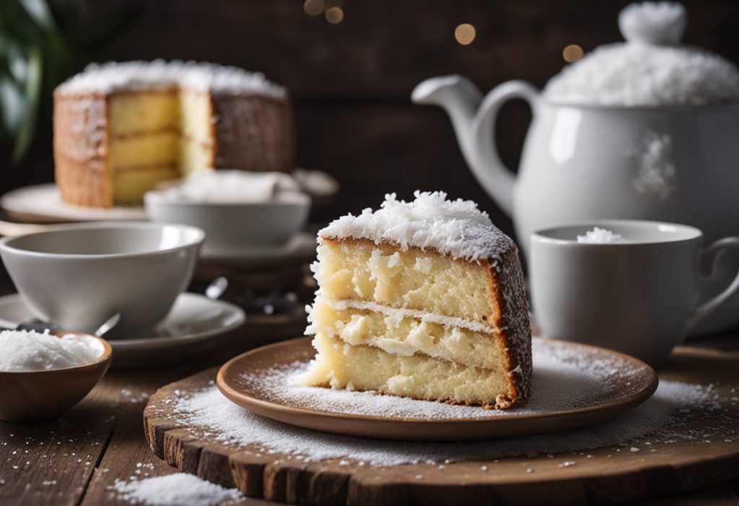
1. Tell me the distance between the white saucer near (265, 254) and the speckled ceramic plate near (394, 417). In millimetres, please.
308
2. Along the viewing direction, how far away is the golden brown cake crust near (233, 138) (millimetres)?
1104
3. Looking at this photo, is the speckled ceramic plate near (394, 417) or the white bowl near (234, 220) farther from where the picture was taken?
white bowl
4. Estimate which is larger: the white bowl near (234, 220) or the golden brown cake crust near (233, 138).
golden brown cake crust
5. Which one is farther, camera-wise: the white saucer near (265, 254) or the cake slice on plate near (422, 304)?
white saucer
